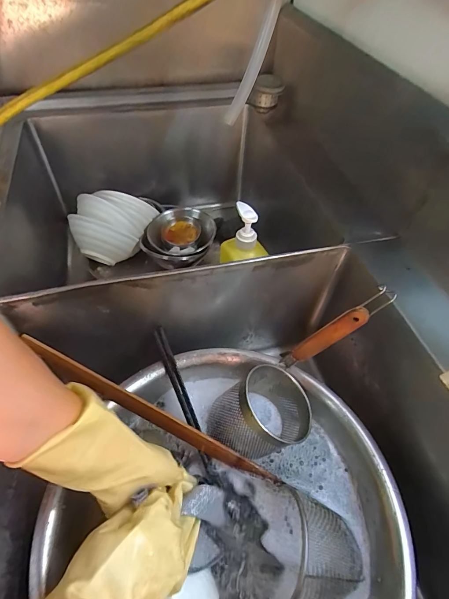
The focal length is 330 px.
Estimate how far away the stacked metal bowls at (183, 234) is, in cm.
76.9
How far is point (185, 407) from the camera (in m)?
0.505
